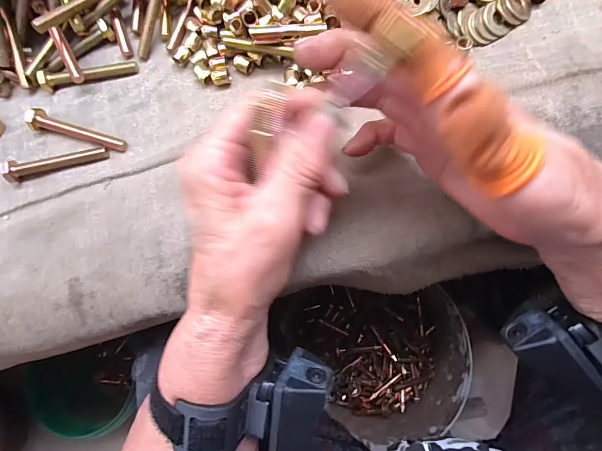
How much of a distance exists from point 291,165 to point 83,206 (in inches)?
6.31

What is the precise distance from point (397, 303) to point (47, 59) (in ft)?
1.716

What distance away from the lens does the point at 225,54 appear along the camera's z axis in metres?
0.243

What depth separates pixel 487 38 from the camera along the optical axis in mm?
230

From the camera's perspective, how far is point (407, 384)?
54.3cm

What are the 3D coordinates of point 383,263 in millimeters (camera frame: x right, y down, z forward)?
(52, 24, 227)

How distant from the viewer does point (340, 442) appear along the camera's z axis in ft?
1.129

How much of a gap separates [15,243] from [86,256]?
0.047m

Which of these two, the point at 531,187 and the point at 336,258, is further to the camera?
the point at 336,258

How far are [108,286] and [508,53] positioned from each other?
0.291m

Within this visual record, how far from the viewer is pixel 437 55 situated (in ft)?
0.423

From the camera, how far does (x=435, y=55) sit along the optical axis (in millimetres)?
129

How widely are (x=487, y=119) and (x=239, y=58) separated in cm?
18.3

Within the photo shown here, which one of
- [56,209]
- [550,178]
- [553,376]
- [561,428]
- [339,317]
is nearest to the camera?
[550,178]

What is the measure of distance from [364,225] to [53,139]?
21.7 centimetres

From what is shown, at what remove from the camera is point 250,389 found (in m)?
0.204

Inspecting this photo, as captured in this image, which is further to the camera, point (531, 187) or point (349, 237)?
point (349, 237)

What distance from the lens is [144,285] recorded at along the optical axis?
22.3 centimetres

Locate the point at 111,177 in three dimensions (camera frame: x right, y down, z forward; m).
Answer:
(-0.125, -0.032, 0.238)

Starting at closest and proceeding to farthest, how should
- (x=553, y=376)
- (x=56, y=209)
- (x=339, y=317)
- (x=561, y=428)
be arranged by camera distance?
1. (x=553, y=376)
2. (x=56, y=209)
3. (x=561, y=428)
4. (x=339, y=317)

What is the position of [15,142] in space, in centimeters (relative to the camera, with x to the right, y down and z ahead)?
(-19.8, -5.8, 25.0)

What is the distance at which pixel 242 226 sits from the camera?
14.6 cm

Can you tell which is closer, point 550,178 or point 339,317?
point 550,178
